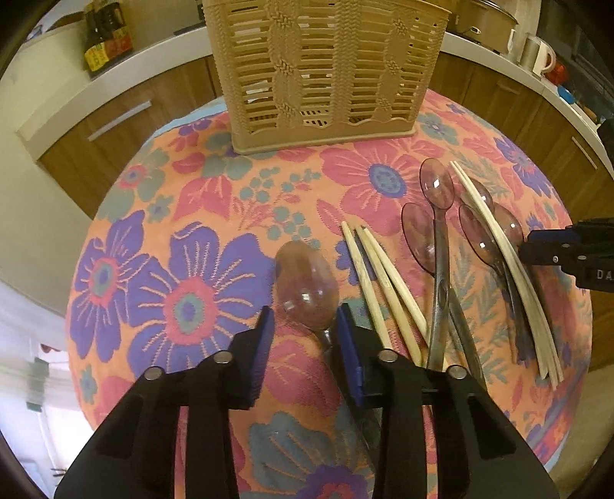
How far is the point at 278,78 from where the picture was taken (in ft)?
0.440

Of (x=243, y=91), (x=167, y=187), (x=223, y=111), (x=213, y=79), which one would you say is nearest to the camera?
(x=243, y=91)

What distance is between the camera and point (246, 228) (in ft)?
0.513

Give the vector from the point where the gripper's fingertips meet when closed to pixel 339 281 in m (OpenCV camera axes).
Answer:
(0.020, -0.019, 0.009)

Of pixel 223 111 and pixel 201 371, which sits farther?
pixel 223 111

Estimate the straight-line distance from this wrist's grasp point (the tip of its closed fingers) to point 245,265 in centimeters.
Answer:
4.9

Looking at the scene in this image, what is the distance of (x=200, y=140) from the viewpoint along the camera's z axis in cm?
20.6

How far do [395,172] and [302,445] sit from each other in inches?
8.16

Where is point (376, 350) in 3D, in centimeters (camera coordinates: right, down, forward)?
(2.6, 3.6, 8.2)

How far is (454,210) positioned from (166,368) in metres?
0.238

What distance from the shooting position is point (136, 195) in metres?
0.174

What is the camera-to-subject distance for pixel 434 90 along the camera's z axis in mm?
400

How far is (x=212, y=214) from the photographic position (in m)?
0.163

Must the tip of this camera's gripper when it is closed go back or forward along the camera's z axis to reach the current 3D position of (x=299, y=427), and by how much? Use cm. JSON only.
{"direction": "back", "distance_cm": 2.8}

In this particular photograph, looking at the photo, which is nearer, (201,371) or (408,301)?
(201,371)

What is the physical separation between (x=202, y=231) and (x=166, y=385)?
116mm

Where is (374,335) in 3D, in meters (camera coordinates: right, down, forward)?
(0.028, 0.033, 0.091)

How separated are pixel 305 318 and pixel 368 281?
4.4 cm

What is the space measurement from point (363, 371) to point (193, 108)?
433mm

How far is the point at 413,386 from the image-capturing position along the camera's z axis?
0.060m

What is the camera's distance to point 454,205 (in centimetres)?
16.7

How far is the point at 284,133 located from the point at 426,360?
0.199 meters

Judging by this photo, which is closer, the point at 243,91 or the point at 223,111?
the point at 243,91

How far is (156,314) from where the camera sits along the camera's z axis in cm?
12.8

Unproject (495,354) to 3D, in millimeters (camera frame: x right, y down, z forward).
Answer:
(131, 69, 113)

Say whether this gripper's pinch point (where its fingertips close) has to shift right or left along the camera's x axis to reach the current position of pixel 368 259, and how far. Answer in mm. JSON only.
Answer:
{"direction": "right", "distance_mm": 39}

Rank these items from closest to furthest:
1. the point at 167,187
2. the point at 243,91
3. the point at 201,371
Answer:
the point at 201,371, the point at 243,91, the point at 167,187
